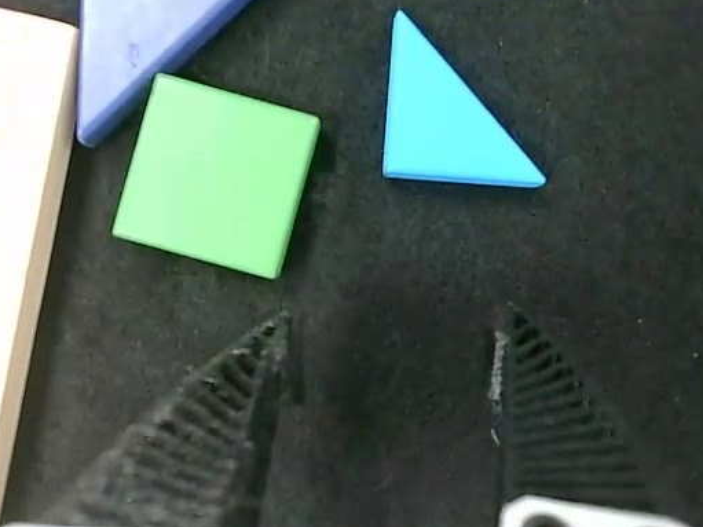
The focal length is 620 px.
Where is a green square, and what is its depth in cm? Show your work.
Pixel: (216, 176)
Endpoints: (134, 154), (299, 199)
Size in the image = sqrt((299 - 134)^2 + (199 - 154)^2) = 171 px
True size ≈ 3.7 cm
Distance = focal length * true size / size in the image = 620 * 3.7 / 171 = 13.4 cm
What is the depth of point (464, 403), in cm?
14.3
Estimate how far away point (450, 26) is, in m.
0.143
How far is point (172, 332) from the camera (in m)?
0.142
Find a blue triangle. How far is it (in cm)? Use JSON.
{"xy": [443, 135], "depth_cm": 13.4}
